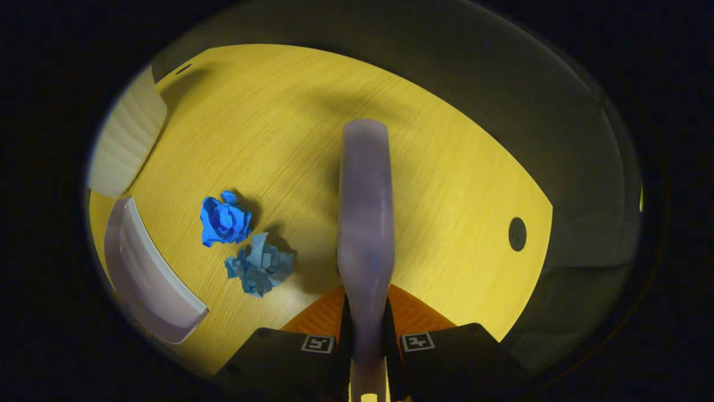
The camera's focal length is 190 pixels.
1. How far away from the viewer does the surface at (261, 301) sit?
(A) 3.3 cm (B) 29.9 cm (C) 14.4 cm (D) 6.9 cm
C
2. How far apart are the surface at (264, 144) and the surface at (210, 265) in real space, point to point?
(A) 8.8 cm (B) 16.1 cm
B
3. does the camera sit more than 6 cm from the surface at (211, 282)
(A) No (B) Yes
B
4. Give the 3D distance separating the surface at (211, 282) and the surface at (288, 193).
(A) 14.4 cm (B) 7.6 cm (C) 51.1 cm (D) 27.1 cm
A
